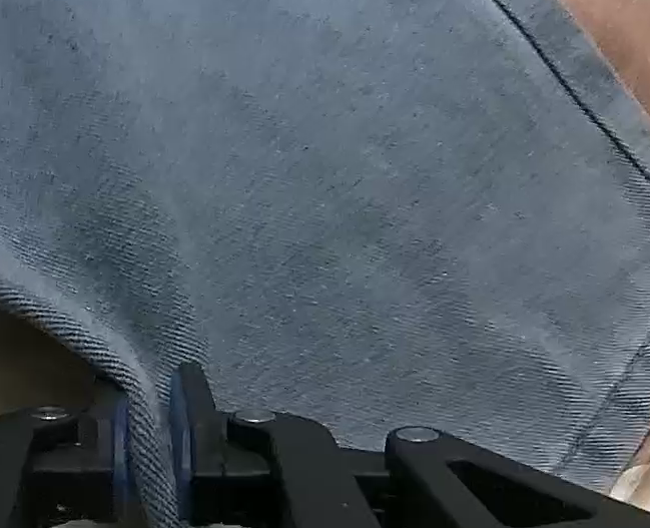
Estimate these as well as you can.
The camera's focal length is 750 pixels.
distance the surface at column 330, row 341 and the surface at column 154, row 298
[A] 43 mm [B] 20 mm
[A] 43 mm
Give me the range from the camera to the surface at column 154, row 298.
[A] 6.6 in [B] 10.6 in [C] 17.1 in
[A] 6.6 in
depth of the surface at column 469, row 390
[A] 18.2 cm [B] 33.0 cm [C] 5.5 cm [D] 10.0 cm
[A] 18.2 cm
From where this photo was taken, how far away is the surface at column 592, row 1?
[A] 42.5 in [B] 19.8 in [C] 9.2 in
[C] 9.2 in
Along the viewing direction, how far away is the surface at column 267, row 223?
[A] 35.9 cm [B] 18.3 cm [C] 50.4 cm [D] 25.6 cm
[B] 18.3 cm
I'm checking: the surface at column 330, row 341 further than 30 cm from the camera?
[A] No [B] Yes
[A] No
